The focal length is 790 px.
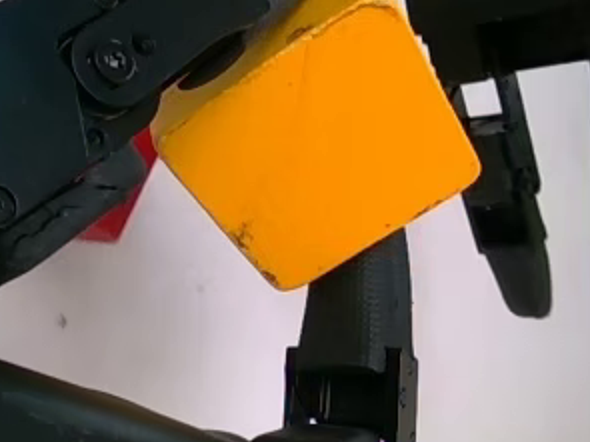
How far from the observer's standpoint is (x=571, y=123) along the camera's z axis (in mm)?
692

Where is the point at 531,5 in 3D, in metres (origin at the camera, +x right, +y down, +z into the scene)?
(0.074, -0.068, 0.257)

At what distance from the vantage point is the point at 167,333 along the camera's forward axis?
11.84 inches

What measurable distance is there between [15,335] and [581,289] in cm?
63.8

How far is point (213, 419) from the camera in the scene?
0.328 metres

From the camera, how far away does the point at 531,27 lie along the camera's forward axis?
27.1 cm

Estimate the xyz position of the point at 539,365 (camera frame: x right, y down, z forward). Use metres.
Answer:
(0.208, 0.124, 0.685)

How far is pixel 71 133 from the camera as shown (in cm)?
8.5

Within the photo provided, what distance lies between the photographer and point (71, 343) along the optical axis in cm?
26.1

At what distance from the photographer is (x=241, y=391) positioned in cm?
34.3

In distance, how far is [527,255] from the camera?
31.0cm

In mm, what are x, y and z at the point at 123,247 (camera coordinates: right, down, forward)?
(-62, 9, 278)

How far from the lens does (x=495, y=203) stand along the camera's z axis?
30.7cm

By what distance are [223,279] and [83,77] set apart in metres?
0.244
